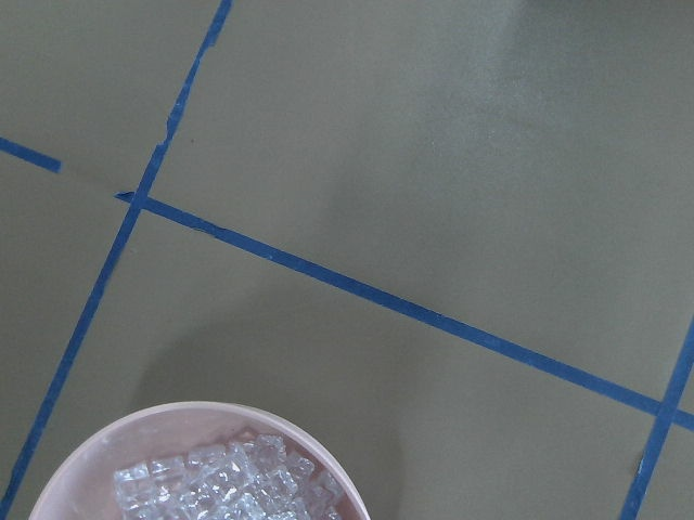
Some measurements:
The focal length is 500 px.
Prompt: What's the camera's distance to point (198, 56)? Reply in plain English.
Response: Looking through the camera, point (198, 56) is about 0.393 m away.

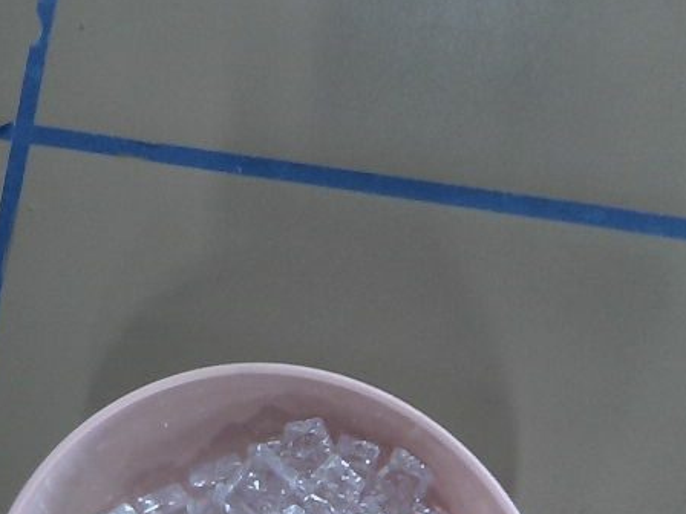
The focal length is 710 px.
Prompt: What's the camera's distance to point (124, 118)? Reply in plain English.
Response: Looking through the camera, point (124, 118) is about 0.352 m away.

